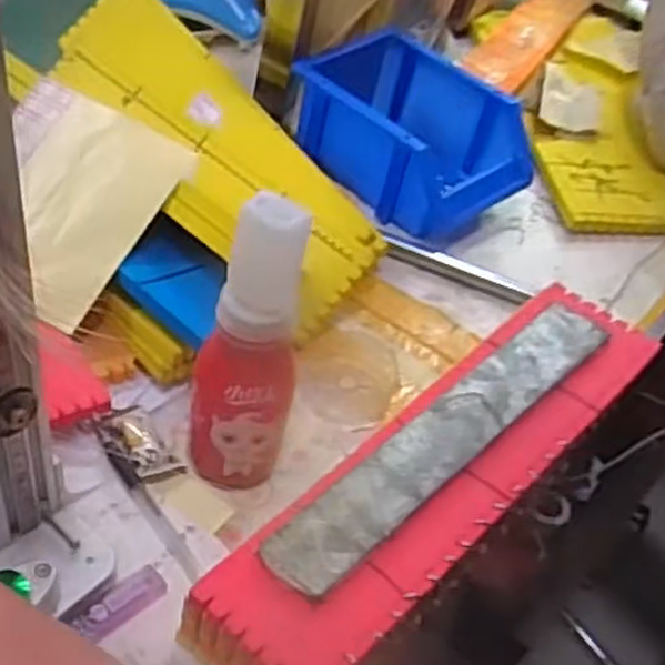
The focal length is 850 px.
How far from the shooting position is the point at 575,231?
75.9cm

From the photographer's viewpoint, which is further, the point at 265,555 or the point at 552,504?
the point at 552,504

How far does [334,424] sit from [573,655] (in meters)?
0.888

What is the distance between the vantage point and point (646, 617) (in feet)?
4.056

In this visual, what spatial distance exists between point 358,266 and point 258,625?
28.9 cm

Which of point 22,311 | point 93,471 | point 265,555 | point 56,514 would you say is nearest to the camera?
point 22,311

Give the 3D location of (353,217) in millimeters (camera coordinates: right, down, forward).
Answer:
(11, -81, 657)

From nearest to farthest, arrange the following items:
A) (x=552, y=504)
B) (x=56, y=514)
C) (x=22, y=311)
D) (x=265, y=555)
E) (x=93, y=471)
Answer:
(x=22, y=311)
(x=265, y=555)
(x=56, y=514)
(x=93, y=471)
(x=552, y=504)

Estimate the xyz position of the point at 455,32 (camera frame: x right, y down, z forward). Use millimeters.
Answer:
(116, -298, 961)

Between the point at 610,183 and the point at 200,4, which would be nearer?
the point at 610,183

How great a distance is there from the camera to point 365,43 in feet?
2.698

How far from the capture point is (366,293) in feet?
2.193

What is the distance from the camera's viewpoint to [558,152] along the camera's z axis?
0.827m

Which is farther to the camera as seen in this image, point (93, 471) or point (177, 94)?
point (177, 94)

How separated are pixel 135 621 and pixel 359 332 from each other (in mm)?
280

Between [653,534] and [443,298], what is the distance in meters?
0.686

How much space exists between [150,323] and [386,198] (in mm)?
246

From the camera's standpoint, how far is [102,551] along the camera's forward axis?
17.40 inches

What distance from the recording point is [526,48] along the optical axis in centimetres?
88.5

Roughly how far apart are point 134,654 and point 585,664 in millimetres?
1019

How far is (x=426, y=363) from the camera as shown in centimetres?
63.0

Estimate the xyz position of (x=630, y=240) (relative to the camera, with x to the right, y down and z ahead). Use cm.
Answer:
(23.5, -6.8, 76.4)

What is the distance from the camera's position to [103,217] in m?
0.569
